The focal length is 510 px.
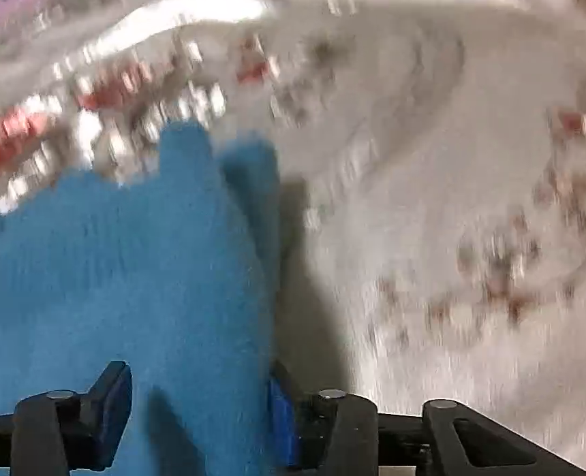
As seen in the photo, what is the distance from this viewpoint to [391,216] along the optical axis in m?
0.249

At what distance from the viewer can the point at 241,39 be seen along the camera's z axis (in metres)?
0.424

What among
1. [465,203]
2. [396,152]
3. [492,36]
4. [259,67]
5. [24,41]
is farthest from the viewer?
[24,41]

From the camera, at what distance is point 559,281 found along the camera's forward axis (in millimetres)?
202

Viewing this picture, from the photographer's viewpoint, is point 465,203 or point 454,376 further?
point 465,203

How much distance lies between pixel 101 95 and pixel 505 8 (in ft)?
1.198

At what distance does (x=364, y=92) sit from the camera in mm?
323

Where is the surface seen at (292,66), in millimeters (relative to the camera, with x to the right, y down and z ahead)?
(3, -130, 373)

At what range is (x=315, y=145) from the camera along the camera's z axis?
0.305m

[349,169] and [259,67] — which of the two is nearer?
[349,169]

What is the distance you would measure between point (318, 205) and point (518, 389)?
0.140 m

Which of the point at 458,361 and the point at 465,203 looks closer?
the point at 458,361

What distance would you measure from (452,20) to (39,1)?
74.4 centimetres

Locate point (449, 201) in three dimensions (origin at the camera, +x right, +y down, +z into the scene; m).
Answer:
(0.078, -0.018, 0.244)

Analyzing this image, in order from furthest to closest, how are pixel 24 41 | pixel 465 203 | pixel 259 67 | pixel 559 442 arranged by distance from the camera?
pixel 24 41 → pixel 259 67 → pixel 465 203 → pixel 559 442

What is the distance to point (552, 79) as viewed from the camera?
28.3cm

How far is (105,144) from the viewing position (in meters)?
0.390

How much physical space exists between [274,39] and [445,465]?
39.5 cm

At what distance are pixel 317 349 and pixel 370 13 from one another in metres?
0.299

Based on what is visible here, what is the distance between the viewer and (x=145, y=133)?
38.0 cm

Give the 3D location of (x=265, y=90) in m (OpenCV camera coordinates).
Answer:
(-0.018, -0.109, 0.365)

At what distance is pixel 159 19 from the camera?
492 millimetres

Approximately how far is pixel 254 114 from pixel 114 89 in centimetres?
17.2
